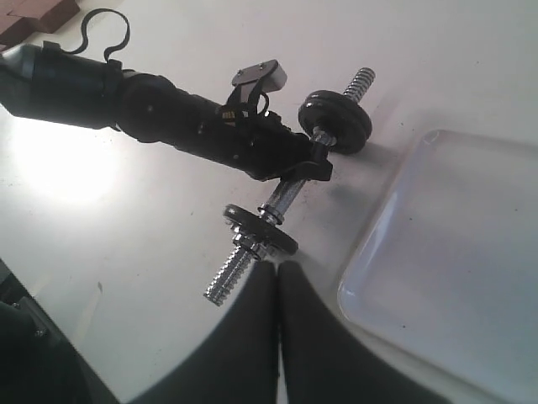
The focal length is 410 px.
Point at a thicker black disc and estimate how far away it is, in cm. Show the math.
Pixel: (336, 122)
Opposite edges: (305, 99), (366, 141)
Apparent size = √((366 - 305)² + (141 - 99)²) = 74 px
Actual size ≈ 8.4 cm
Distance from the camera = focal length × actual size / apparent size = 410 × 8.4 / 74 = 46.5 cm
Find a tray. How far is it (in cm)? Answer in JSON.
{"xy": [454, 244], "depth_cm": 41.6}
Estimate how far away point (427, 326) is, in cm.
37.7
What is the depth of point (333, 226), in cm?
47.3
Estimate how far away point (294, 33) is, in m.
0.759
